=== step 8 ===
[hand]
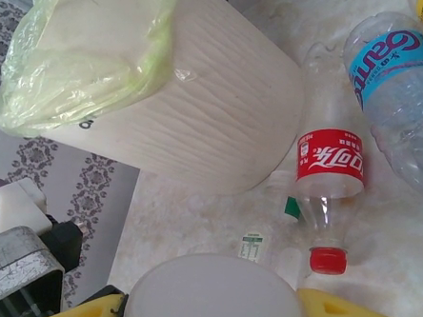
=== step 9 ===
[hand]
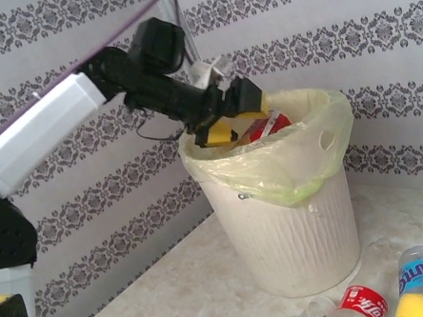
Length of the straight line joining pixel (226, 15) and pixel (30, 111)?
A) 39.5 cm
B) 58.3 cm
B
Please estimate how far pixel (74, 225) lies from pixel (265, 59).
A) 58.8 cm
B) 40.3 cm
A
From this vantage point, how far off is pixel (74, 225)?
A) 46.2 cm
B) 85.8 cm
B
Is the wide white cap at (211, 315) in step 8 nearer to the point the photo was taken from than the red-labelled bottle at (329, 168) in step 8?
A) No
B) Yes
B
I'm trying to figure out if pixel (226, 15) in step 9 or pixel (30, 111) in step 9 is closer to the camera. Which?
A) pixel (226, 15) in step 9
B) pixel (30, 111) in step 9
B
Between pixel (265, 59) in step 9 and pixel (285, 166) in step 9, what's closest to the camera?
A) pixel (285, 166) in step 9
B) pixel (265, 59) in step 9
A
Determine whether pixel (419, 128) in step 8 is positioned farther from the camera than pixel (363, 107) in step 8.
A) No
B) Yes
A
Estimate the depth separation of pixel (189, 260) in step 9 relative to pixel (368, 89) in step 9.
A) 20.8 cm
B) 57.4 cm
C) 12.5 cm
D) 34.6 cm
C
